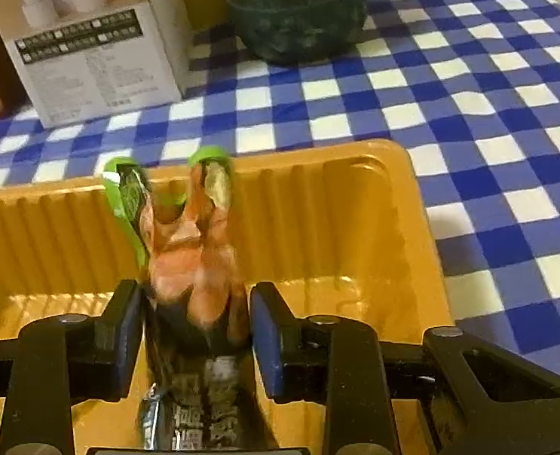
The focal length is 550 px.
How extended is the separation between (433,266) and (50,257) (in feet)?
0.69

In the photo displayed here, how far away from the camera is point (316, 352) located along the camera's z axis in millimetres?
100

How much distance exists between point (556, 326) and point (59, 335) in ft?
0.79

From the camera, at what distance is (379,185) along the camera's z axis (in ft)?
0.85

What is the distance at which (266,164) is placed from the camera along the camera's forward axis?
0.27 m

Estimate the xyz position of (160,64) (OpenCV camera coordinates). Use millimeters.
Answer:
(-95, -131, 433)

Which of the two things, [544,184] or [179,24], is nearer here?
[544,184]

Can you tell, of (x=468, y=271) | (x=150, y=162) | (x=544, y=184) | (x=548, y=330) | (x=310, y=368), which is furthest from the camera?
(x=150, y=162)

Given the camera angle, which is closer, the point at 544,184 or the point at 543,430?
the point at 543,430

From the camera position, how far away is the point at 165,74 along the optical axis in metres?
0.44

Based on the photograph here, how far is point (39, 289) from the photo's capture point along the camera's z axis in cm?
31.3

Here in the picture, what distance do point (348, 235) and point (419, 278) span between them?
7.9 centimetres

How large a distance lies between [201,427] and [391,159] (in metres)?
0.17

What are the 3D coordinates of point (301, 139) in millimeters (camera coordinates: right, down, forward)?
(16, -61, 395)

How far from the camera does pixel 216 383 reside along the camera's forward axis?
0.411 ft

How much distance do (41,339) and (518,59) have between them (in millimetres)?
449

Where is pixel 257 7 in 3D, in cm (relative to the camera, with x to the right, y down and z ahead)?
(-1.5, -17.7, 43.2)

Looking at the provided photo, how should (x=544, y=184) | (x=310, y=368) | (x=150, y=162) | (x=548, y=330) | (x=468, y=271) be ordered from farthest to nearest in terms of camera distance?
(x=150, y=162) → (x=544, y=184) → (x=468, y=271) → (x=548, y=330) → (x=310, y=368)

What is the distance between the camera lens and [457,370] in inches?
3.22

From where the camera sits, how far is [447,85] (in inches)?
16.44

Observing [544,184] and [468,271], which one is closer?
[468,271]

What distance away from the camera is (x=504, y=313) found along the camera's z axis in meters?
0.26

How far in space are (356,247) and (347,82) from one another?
202mm
